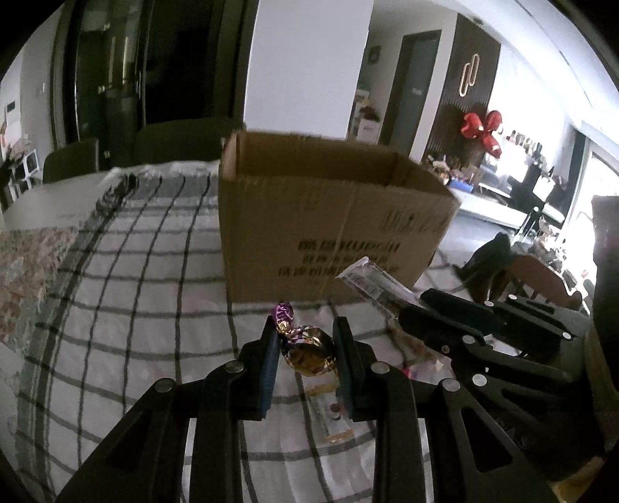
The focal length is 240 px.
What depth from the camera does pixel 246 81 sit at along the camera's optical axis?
3.113ft

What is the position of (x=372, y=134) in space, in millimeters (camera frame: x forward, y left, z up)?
(3008, -952, 1876)

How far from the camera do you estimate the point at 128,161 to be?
1.21 m

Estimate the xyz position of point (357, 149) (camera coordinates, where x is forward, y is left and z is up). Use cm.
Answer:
(28.8, -6.8, 15.2)

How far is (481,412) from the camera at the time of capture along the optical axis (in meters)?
0.05

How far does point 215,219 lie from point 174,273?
5.04 inches

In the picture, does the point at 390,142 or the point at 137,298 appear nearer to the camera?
the point at 137,298

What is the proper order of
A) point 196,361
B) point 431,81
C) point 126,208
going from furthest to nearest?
point 431,81 → point 126,208 → point 196,361

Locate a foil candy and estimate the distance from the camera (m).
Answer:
[309, 349], 0.106 m

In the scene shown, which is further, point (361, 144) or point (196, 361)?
point (361, 144)

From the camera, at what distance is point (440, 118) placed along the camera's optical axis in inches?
69.75

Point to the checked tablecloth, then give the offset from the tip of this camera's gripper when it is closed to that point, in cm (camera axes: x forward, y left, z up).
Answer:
[117, 309], offset (8.2, 22.5, -2.0)

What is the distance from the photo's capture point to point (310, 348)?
10.6 cm

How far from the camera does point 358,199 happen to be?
180 millimetres

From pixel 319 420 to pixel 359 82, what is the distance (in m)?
4.41

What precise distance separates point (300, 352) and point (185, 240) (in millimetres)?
287

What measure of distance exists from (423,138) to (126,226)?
2612 millimetres

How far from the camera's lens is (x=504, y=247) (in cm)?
34.7

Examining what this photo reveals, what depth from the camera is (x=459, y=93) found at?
153.4 cm
